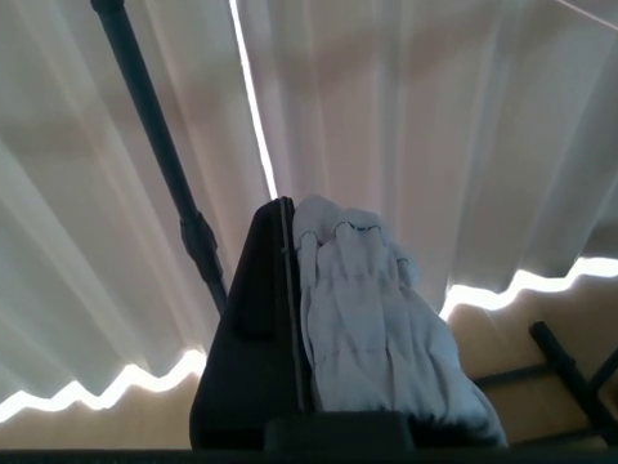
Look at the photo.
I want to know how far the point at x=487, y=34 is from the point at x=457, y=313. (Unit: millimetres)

780 millimetres

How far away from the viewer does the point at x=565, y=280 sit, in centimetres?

123.3 centimetres

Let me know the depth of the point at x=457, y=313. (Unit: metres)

1.221 metres

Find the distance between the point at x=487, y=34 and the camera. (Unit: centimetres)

66.0 centimetres

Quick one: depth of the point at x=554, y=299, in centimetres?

122.0 centimetres

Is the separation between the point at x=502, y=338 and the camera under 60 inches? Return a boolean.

True

